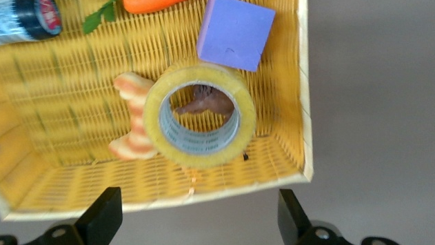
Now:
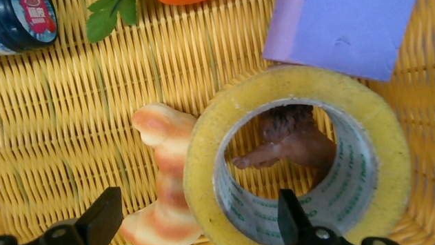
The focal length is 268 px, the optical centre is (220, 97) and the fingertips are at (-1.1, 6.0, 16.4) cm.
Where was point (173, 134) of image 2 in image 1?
[139, 93]
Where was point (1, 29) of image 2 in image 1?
[27, 27]
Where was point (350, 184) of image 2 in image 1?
[233, 124]
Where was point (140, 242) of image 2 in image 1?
[121, 155]
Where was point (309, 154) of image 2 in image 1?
[219, 108]
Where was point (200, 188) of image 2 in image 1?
[151, 124]
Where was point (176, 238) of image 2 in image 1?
[142, 152]
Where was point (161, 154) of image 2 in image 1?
[132, 105]
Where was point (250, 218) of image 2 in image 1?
[180, 140]
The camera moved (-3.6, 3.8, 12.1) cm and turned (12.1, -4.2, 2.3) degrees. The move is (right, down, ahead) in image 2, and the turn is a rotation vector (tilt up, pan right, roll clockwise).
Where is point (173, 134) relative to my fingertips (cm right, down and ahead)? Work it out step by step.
In image 1: (139, 93)
Lens distortion: small
Corrected for the turn = (139, 93) rotated by (-12.1, 4.2, -2.3) degrees = (160, 153)
Parallax in y = 153 - 134 = 19 px
Pixels from centre = 153 - 97 = 56 px
Depth = (focal length * move down - pixels from centre * move ahead) / parallax = (268 * 3.8 - 56 * 12.1) / 19 = (1018.4 - 677.6) / 19 = 340.8 / 19 = 17.9 cm
Right of the camera = (x - centre x) * depth / focal length = (173 - 220) * 17.9 / 268 = -3.1 cm
Down from the camera = (y - centre y) * depth / focal length = (134 - 97) * 17.9 / 268 = 2.5 cm
From the fingertips = (right, down, depth) - fingertips = (-3.1, 2.5, 17.9) - (-1.1, 6.0, 16.4) = (-2.0, -3.5, 1.5) cm
Would the fingertips close on that exact spot? no
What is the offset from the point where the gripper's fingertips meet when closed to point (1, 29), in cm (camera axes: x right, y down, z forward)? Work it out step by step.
In image 1: (27, 27)
Lens distortion: small
Corrected for the turn = (27, 27) rotated by (-12.1, 4.2, -2.3) degrees = (59, 94)
Parallax in y = 94 - 29 = 65 px
Pixels from centre = 94 - 97 = -3 px
Depth = (focal length * move down - pixels from centre * move ahead) / parallax = (268 * 3.8 - (-3) * 12.1) / 65 = (1018.4 - (-36.3)) / 65 = 1054.7 / 65 = 16.2 cm
Right of the camera ≈ -13.4 cm
Down from the camera ≈ -4.2 cm
From the fingertips = (right, down, depth) - fingertips = (-13.4, -4.2, 16.2) - (-1.1, 6.0, 16.4) = (-12.3, -10.2, -0.2) cm
Would the fingertips close on that exact spot? no
